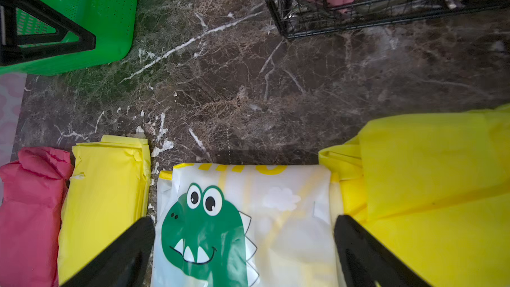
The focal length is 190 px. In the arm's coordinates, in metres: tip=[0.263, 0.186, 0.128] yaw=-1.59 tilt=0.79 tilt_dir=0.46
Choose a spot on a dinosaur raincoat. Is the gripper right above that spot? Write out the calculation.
Dinosaur raincoat: at (279, 214)
Where the gripper would land: (280, 201)
Gap right in the picture: about -0.001 m
Gap up in the picture: about -0.009 m
Picture right, in the arm's axes = (cos(yaw), sin(yaw)) = (cos(-1.59), sin(-1.59)) = (-0.019, -1.000)
Picture up, in the arm's axes = (-sin(yaw), cos(yaw)) = (1.000, -0.019)
Move = gap right * picture right + gap up * picture up = -0.001 * (-0.019, -1.000) + (-0.009) * (1.000, -0.019) = (-0.009, 0.001) m
Target = tip + move = (0.263, 0.186) + (-0.009, 0.001) = (0.254, 0.187) m
Length of the move = sqrt((-0.009)^2 + 0.001^2) = 0.009 m
Lined up (within 0.02 m)? 0.009 < 0.02, so yes
